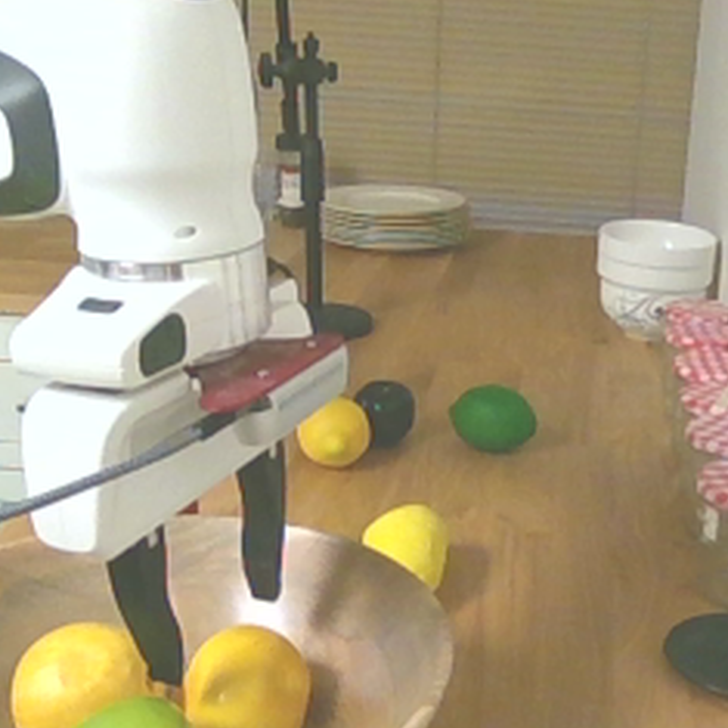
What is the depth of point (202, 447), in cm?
59.3
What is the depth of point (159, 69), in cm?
51.3
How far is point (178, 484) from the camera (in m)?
0.578
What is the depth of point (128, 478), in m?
0.544
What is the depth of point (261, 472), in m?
0.658
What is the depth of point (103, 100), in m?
0.518
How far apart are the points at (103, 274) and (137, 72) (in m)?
0.094
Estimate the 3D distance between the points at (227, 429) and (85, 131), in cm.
16.3
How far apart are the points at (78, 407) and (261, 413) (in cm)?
13.0
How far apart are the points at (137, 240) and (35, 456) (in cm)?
10.5
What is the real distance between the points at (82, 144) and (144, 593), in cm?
21.4
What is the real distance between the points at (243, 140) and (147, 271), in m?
0.073
